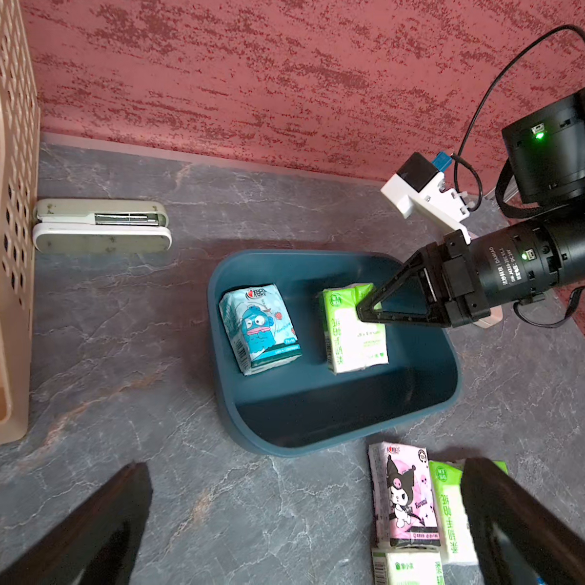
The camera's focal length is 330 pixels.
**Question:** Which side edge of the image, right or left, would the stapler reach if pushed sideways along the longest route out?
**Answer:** Right.

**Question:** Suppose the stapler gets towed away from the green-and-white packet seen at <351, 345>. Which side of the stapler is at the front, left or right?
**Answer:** Left.

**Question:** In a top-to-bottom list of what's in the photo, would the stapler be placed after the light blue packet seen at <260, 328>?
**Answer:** No.

